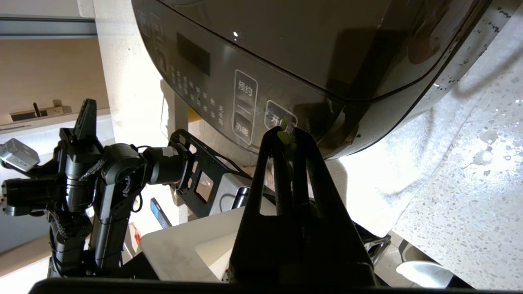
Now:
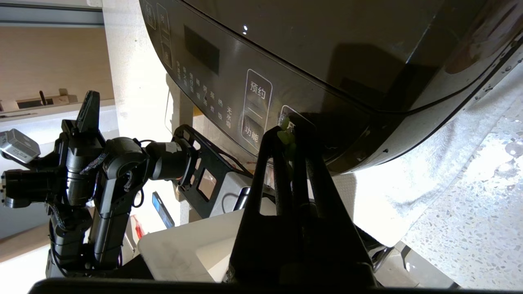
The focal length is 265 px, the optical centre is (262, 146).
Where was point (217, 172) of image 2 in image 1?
[214, 174]
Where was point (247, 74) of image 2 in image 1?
[235, 74]
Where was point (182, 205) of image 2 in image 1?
[180, 210]
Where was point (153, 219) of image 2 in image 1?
[151, 226]
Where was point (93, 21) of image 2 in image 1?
[86, 31]
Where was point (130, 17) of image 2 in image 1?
[123, 27]
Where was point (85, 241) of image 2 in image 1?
[85, 248]
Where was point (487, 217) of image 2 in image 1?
[468, 202]
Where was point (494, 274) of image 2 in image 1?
[477, 256]
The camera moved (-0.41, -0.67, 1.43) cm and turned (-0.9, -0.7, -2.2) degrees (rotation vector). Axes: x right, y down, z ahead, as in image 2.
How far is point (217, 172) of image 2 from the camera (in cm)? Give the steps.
Same point in image 1: (214, 174)
Lens distortion: small
Corrected for the turn = (214, 174) rotated by (0.9, 0.7, 2.2) degrees = (216, 168)
Shift in y = 168 - 172 = -4 px, too small to triangulate
Depth by eye ~ 55.6 cm
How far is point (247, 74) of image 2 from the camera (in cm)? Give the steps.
Same point in image 1: (235, 74)
Lens distortion: small
Corrected for the turn = (235, 74) rotated by (0.9, 0.7, 2.2) degrees = (241, 69)
Shift in x = 241 - 247 = -6 px, too small to triangulate
Depth by eye ~ 13.4 cm
